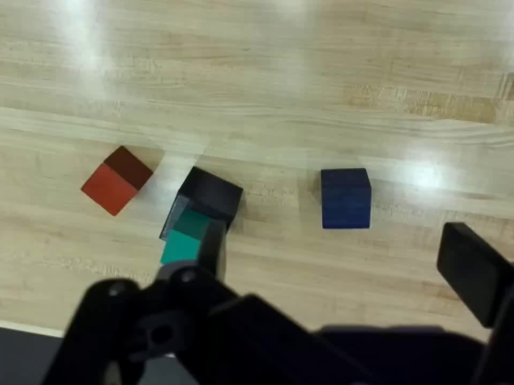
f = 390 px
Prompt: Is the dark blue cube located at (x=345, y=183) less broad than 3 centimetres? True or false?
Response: False.

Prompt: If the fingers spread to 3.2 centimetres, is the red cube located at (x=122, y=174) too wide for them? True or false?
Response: True.

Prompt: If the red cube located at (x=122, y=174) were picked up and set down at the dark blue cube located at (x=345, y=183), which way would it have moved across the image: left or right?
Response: right

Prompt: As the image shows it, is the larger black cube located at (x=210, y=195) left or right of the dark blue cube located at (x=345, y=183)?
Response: left

